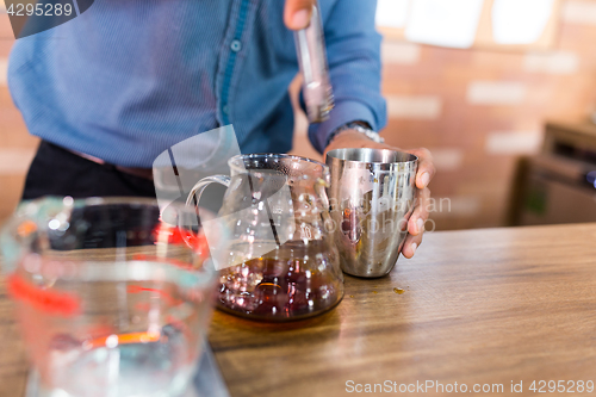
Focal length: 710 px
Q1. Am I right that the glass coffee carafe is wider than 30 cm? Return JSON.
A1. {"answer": false}

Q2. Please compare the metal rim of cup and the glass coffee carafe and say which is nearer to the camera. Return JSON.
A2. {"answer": "glass coffee carafe"}

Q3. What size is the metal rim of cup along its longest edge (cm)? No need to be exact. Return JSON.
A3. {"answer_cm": 9}

